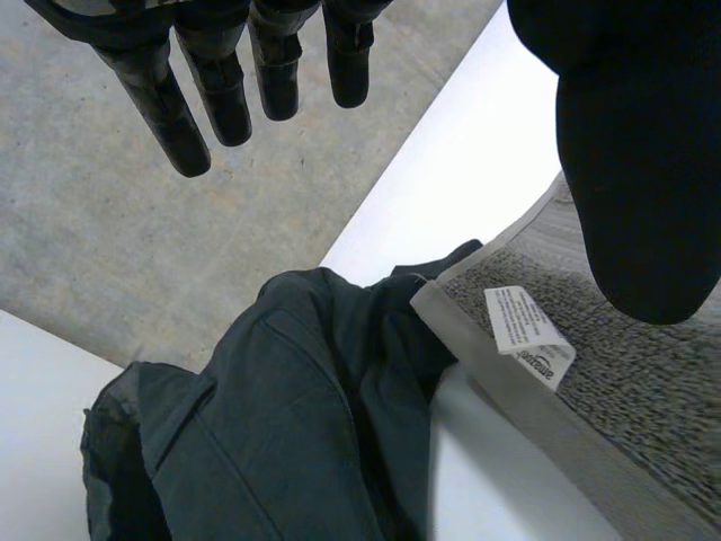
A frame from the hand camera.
Operator: Depth-wise, how much farther is the spot at pixel (159, 189) than the spot at pixel (59, 423)?
Robot: 12.9 cm
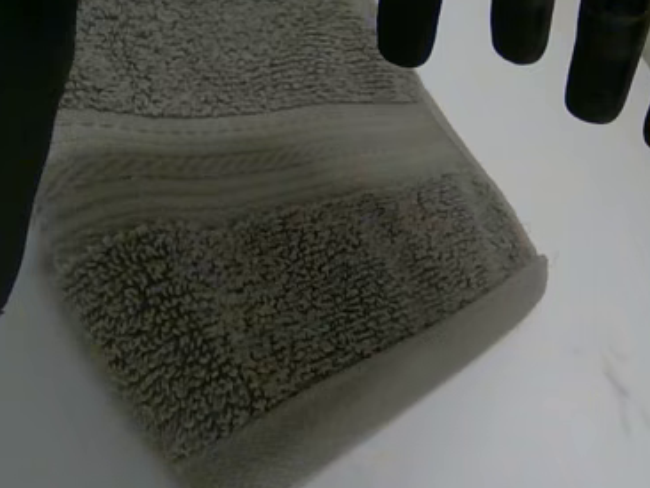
Operator: Depth-wise, how much farther is the spot at pixel (626, 206) than the spot at pixel (318, 369)?
Robot: 21.5 cm
